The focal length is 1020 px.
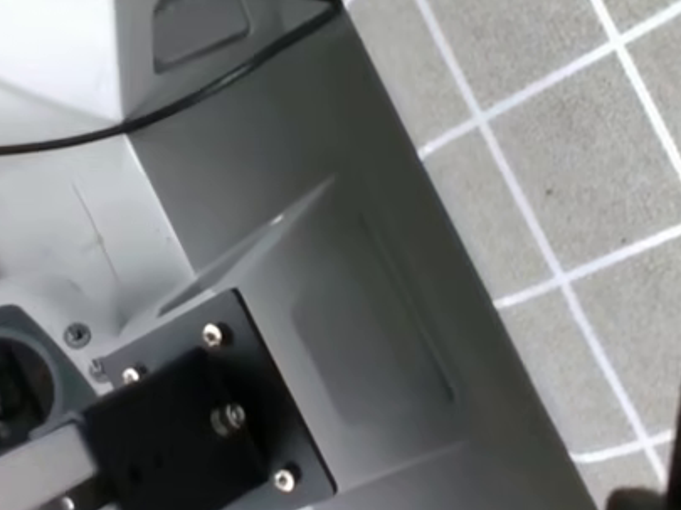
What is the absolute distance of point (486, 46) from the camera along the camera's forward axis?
0.955 feet

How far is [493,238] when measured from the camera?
0.980ft

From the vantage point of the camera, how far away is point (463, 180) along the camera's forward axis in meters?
0.300

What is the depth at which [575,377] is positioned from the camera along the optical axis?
0.295 meters

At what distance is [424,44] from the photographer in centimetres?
29.7
